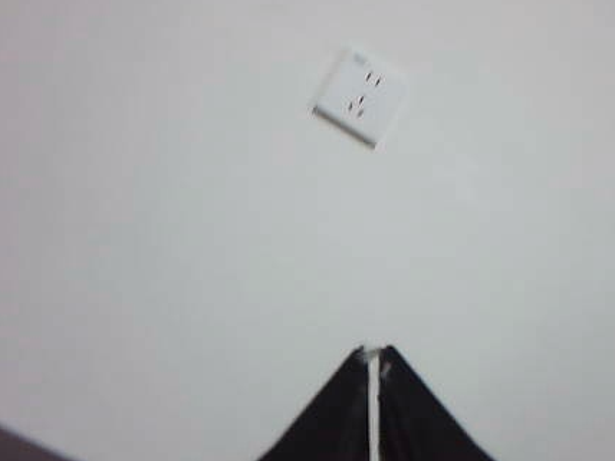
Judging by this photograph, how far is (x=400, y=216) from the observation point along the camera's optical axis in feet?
2.480

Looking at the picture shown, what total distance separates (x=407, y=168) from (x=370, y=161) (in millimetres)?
45

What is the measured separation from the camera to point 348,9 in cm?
74.9

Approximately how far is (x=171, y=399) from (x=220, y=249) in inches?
6.83

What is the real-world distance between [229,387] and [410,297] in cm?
22.8

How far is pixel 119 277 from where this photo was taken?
2.419ft

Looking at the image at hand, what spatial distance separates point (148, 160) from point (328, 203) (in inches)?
7.99

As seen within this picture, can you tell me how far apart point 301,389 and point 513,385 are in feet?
0.830

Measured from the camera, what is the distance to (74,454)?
29.06 inches

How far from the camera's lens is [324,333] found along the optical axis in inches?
29.74

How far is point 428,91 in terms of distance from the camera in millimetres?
753

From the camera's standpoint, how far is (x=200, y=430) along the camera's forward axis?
750mm

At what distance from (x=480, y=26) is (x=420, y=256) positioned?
28.4cm

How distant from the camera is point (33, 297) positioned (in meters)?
0.729

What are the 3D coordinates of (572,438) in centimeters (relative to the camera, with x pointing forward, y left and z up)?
(77.1, -32.0, -25.2)

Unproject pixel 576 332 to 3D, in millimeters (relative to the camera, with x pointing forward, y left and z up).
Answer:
(770, -327, -125)

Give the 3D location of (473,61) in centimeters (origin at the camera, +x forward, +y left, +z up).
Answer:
(75.6, -19.7, 20.2)

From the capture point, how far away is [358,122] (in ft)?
2.454
